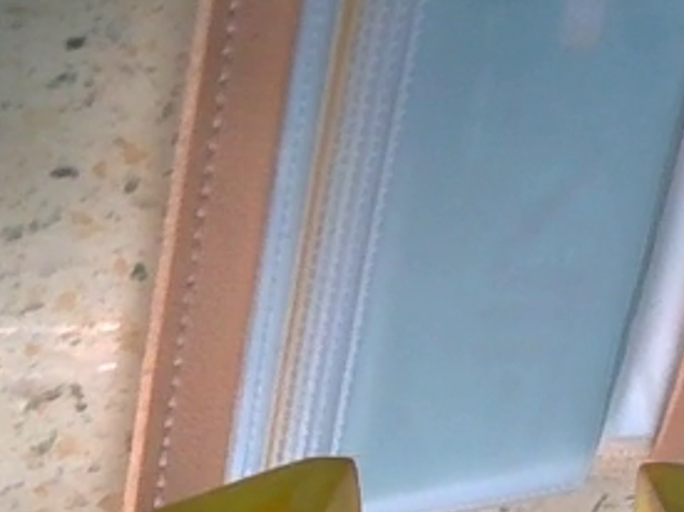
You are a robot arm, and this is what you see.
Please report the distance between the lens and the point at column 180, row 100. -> Around 12.6 cm
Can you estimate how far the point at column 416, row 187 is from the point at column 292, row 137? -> Around 1.8 cm
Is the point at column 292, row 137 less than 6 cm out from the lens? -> No
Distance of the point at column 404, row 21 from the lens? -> Around 12.1 cm
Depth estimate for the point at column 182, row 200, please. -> Around 12.4 cm
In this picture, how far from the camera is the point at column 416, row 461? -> Around 14.8 cm
